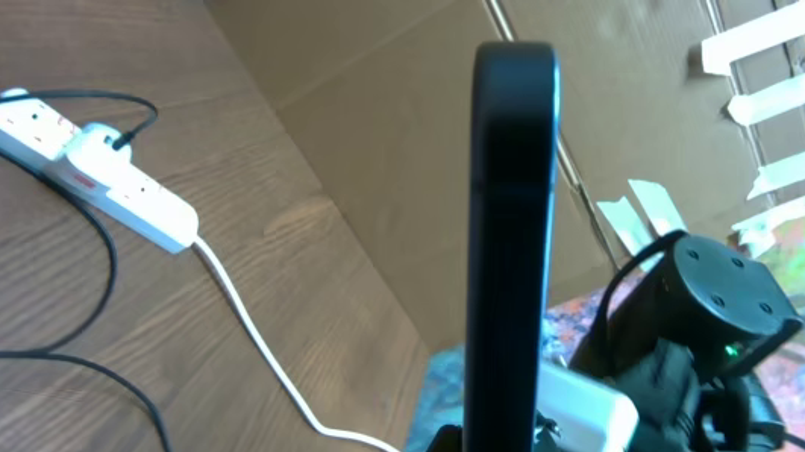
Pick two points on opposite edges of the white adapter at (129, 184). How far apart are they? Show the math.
True span ≈ 15.3 cm
Edge pixels: (69, 144), (198, 230)
Apparent span = sqrt((198 - 69)^2 + (230 - 144)^2) = 155 px
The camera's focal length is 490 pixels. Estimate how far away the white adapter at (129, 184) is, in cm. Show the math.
Depth = focal length * true span / apparent span = 490 * 15.3 / 155 = 48.4 cm
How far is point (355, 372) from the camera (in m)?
0.816
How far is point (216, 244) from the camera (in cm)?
64.5
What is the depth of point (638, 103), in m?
0.865
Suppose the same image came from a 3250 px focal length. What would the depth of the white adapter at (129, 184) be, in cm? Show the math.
Depth = focal length * true span / apparent span = 3250 * 15.3 / 155 = 320.8 cm
